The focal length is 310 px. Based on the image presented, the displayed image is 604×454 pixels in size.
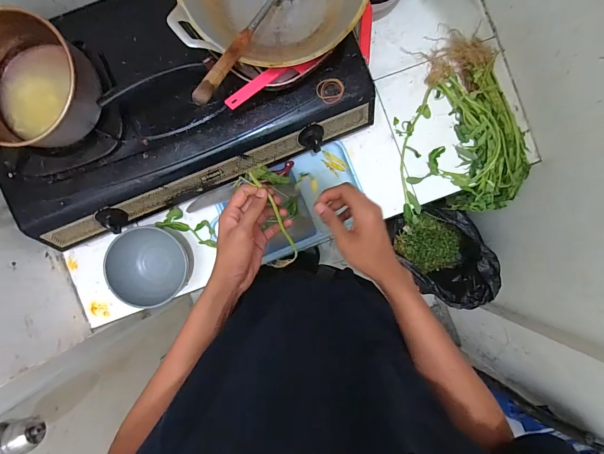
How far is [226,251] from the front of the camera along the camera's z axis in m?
0.393

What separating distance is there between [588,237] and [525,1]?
1.624 feet

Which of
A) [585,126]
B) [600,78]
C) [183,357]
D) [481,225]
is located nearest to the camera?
[183,357]

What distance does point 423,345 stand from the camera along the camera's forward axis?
39.1 centimetres

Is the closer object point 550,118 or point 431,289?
point 550,118

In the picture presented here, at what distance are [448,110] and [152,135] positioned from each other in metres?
0.617

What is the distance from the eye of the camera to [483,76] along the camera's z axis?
654mm

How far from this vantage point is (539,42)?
2.009 ft

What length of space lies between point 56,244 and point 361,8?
2.247ft

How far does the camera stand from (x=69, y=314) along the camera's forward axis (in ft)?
2.096

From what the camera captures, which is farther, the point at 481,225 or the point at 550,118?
the point at 481,225

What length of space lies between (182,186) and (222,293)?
29.9 cm

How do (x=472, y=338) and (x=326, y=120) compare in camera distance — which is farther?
(x=472, y=338)

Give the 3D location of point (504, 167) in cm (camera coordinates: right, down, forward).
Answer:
(43.5, -12.7, 66.9)

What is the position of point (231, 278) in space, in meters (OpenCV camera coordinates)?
(-0.089, 0.064, 0.393)

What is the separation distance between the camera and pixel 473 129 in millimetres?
679

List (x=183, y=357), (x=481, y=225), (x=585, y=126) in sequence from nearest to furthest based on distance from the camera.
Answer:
(x=183, y=357) → (x=585, y=126) → (x=481, y=225)

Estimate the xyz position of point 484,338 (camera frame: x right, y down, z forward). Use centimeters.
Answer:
(67.7, 41.4, 115.8)

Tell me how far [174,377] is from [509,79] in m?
0.861

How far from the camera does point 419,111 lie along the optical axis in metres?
0.694

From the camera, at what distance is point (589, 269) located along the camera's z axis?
2.250 feet

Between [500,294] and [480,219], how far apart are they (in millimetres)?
265

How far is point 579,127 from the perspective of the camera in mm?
594
